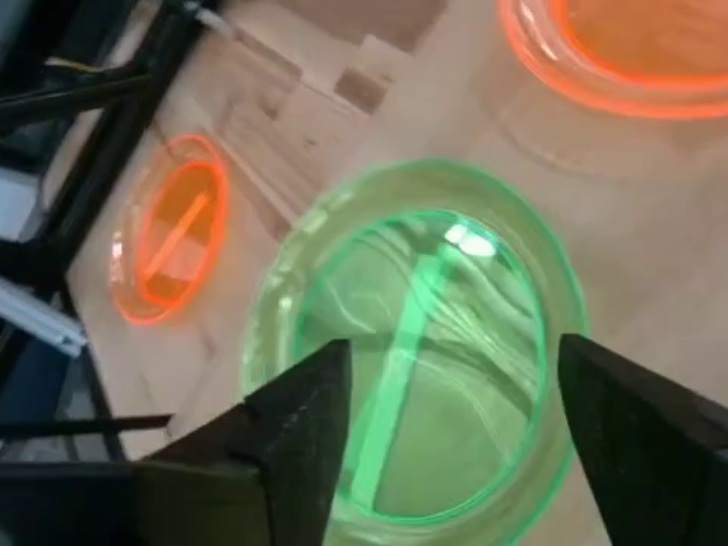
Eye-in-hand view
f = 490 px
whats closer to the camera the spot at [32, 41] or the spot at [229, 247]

The spot at [229, 247].

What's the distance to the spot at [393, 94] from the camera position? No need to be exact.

239 mm.

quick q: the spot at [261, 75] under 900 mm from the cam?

Yep.

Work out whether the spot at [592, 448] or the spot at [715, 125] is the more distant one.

The spot at [715, 125].

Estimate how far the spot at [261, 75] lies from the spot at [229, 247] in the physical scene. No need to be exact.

145 mm.

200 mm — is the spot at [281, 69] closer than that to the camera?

Nope.

